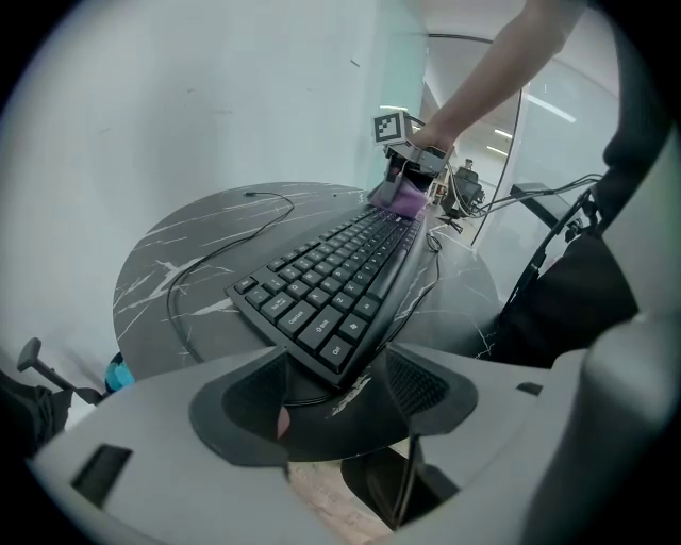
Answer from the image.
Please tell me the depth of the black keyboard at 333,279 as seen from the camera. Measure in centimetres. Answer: 15.7 cm
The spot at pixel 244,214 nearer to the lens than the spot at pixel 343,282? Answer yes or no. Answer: no
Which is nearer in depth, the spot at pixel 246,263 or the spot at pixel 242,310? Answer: the spot at pixel 242,310
